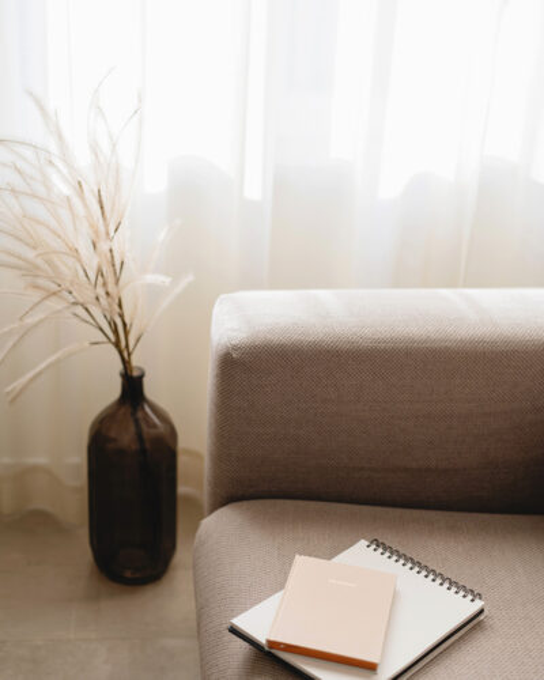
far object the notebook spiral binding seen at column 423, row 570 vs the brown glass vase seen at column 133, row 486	the brown glass vase
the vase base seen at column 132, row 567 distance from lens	7.8 ft
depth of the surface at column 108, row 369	8.1 ft
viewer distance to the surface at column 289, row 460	6.5 ft
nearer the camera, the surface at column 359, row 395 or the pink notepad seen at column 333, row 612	the pink notepad seen at column 333, row 612
